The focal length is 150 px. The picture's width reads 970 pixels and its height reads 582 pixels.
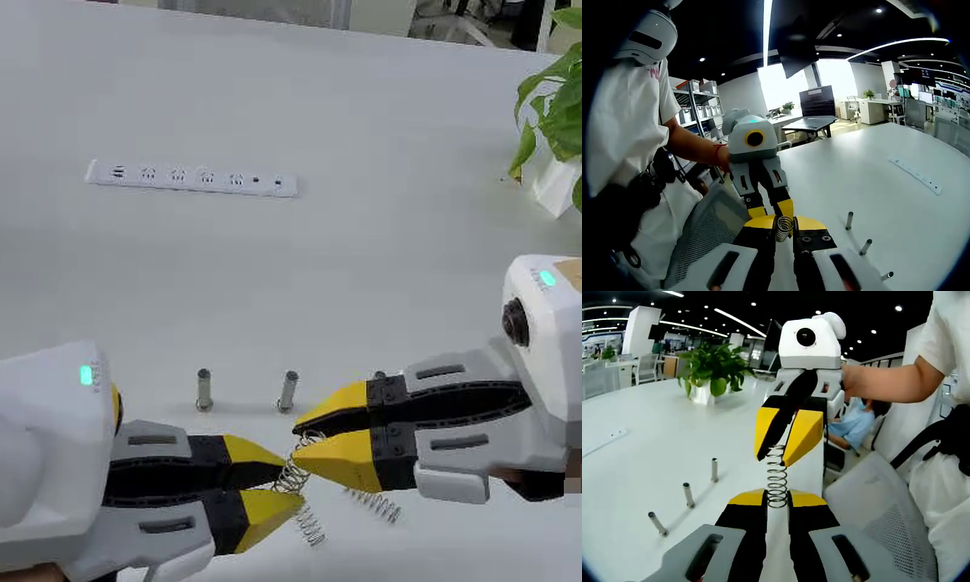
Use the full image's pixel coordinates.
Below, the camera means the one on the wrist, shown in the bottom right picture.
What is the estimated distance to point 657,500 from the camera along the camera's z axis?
202 millimetres

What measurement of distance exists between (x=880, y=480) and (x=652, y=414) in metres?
0.714

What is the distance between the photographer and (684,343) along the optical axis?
460.0 centimetres

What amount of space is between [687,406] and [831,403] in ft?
2.140

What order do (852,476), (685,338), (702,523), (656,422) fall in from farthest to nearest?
1. (685,338)
2. (656,422)
3. (852,476)
4. (702,523)

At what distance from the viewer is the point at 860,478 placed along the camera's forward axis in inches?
10.76

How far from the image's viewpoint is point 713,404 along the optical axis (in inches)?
26.94

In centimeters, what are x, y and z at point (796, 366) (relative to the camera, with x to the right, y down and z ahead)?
(2.5, -8.7, 17.5)

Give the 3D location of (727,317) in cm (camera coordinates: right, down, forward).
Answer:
(-188.3, -447.8, 433.1)

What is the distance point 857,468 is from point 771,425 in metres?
0.259

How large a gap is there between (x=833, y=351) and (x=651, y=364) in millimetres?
3312

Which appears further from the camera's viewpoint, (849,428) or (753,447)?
(849,428)

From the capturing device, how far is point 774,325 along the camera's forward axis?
1.455 meters

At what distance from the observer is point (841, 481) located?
0.322 meters

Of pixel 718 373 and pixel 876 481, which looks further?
pixel 718 373

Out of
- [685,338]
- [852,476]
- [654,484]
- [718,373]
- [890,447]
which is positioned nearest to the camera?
[654,484]

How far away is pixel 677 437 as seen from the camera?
0.386 m

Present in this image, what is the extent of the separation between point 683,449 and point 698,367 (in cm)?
37.5

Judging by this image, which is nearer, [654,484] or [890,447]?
[654,484]

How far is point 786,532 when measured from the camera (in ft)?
0.774

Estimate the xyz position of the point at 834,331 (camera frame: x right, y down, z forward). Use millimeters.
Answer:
(73, -127, 147)

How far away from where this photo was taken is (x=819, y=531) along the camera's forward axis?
6.2 cm

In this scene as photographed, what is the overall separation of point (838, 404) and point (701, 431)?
0.437 m
